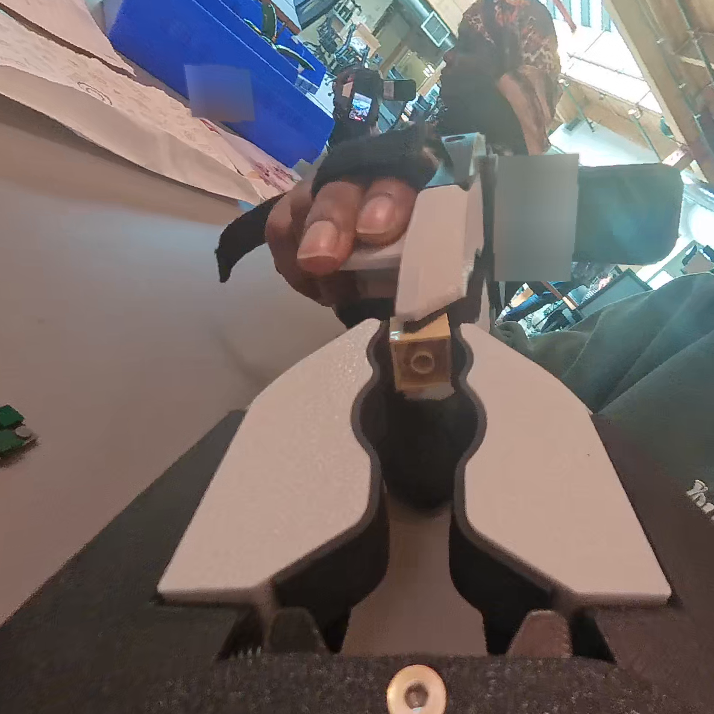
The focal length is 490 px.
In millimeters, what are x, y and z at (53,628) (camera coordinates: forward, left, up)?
(64, 35, -32)

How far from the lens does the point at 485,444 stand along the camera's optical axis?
0.273ft

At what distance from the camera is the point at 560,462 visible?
7.8 cm

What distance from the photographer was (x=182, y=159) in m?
0.438

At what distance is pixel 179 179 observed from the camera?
445 mm

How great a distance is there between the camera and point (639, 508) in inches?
2.70

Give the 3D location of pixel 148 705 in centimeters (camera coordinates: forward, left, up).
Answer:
(5.1, 2.0, -3.4)

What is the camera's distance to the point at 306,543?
7.0 cm

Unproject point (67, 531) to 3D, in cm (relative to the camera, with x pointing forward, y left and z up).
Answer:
(19.1, 10.0, -6.2)

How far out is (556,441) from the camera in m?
0.083

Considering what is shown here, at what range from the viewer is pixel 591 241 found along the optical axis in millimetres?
219

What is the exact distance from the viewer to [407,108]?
1680 millimetres

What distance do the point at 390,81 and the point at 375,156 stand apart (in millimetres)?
1770
